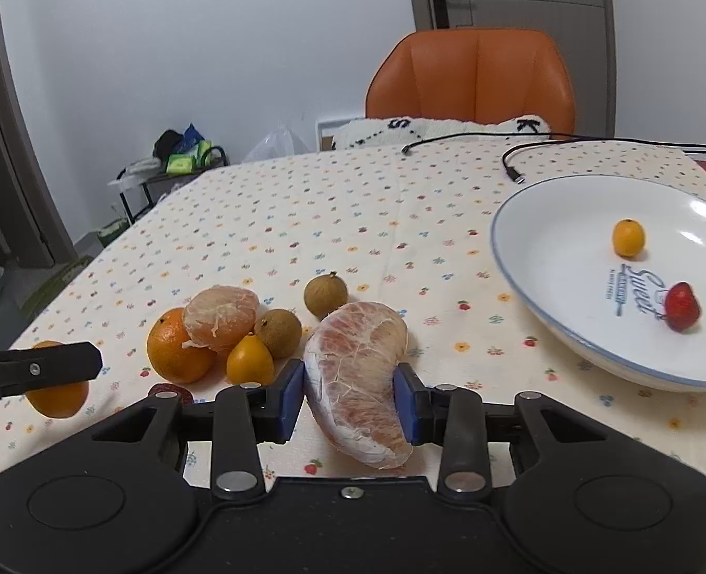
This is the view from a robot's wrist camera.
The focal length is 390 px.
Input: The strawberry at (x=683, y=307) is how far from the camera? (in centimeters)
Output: It's 14.9 cm away.
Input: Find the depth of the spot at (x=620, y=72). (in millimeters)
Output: Somewhere near 1156 mm.
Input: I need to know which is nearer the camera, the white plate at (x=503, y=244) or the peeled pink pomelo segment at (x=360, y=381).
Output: Closer: the peeled pink pomelo segment
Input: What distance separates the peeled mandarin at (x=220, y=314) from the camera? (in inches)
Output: Its depth is about 7.5 in.
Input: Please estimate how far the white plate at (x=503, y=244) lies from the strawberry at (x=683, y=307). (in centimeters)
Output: About 11.0 cm apart.
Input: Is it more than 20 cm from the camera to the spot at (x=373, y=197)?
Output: Yep.
